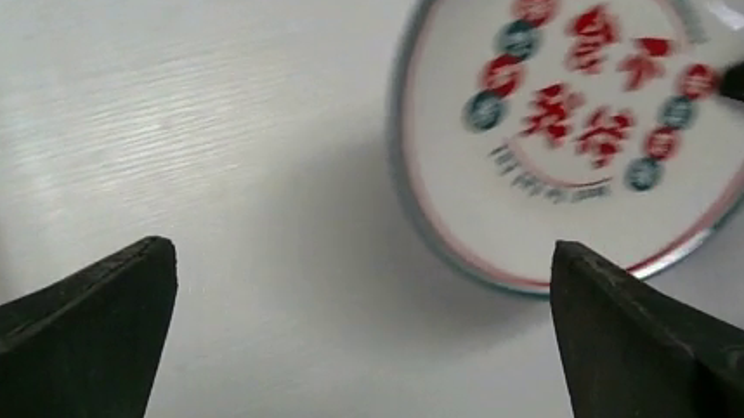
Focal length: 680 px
Operator: Is the held plate at column 588, row 68 beyond where the jaws end up after a 200 mm advance along their pointing direction? (yes/no)
Robot: No
Operator: Operator check: the held plate at column 588, row 68 left or right of TCP?
Robot: In the photo, the held plate at column 588, row 68 is found to the right of the gripper.
